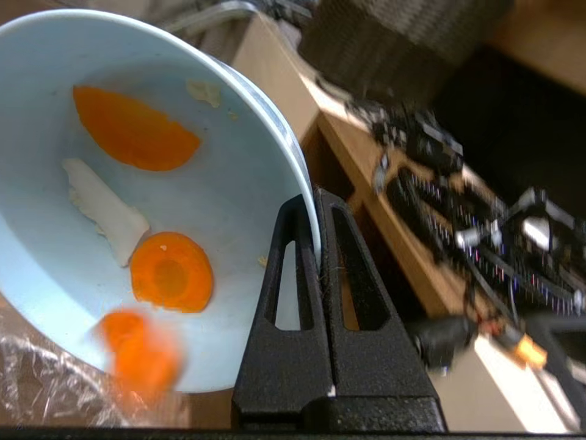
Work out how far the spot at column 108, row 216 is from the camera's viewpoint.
153 millimetres
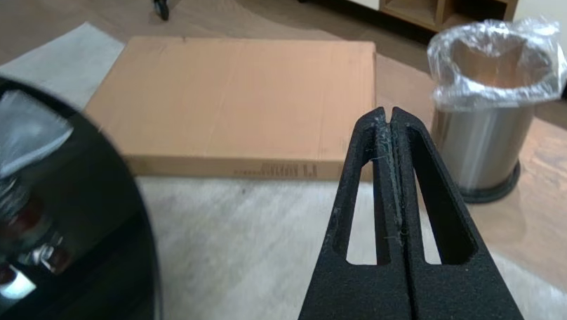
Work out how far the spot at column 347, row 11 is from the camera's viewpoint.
1553 millimetres
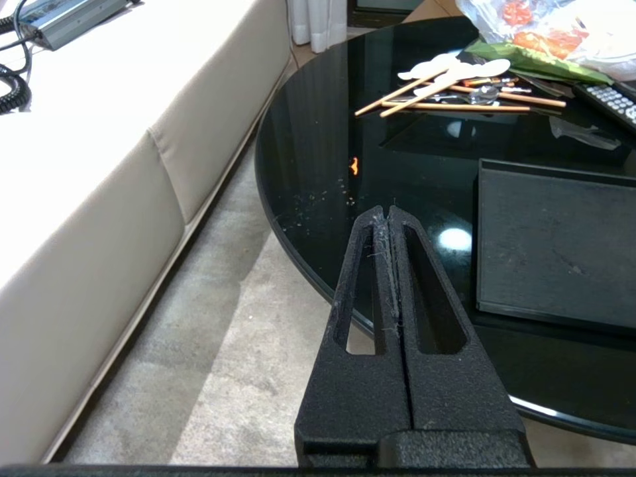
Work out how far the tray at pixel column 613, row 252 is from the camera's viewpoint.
476 millimetres
